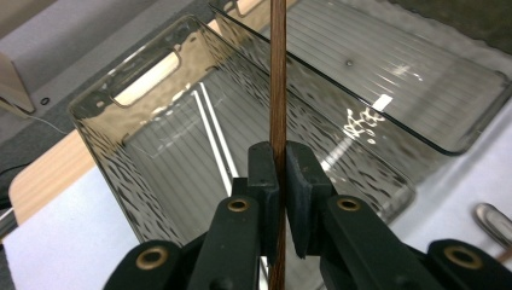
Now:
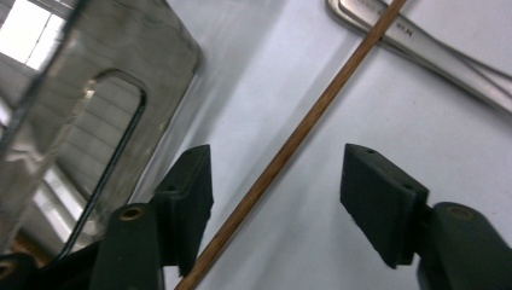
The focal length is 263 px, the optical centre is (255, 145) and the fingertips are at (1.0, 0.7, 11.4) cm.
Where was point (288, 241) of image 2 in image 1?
out of view
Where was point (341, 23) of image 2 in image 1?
[484, 229]
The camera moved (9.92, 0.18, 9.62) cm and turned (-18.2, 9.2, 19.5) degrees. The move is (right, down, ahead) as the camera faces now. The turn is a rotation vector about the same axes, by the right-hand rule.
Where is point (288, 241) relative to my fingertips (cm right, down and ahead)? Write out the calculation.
Match in image 1: out of view, so can't triangulate
Depth ≈ 13.1 cm
Right of the camera = (x − centre x) × depth ÷ focal length = (288 − 255) × 13.1 ÷ 263 = 1.6 cm
Down from the camera = (y − centre y) × depth ÷ focal length = (241 − 145) × 13.1 ÷ 263 = 4.8 cm
Offset = (right, down, depth) − fingertips = (1.6, 4.8, 13.1) − (1.0, 0.7, 11.4) = (0.6, 4.1, 1.7) cm
Between the fingers? no
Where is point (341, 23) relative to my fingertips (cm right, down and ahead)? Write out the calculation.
Match in image 1: (484, 229)
Lens distortion: small
Without the rotation = (484, 229) rotated by (18.2, -9.2, -19.5) degrees = (418, 76)
Shift in x = 418 − 341 = 77 px
Pixels from centre = 418 − 255 = 163 px
Depth = (focal length × move right − pixels from centre × move ahead) ÷ shift = (263 × 9.92 − 163 × 9.62) ÷ 77 = (2608.96 − 1568.06) ÷ 77 = 1040.9 ÷ 77 = 13.5 cm
Right of the camera = (x − centre x) × depth ÷ focal length = (341 − 255) × 13.5 ÷ 263 = 4.4 cm
Down from the camera = (y − centre y) × depth ÷ focal length = (23 − 145) × 13.5 ÷ 263 = -6.3 cm
Offset = (right, down, depth) − fingertips = (4.4, -6.3, 13.5) − (1.0, 0.7, 11.4) = (3.4, -7.0, 2.1) cm
Between the fingers? no
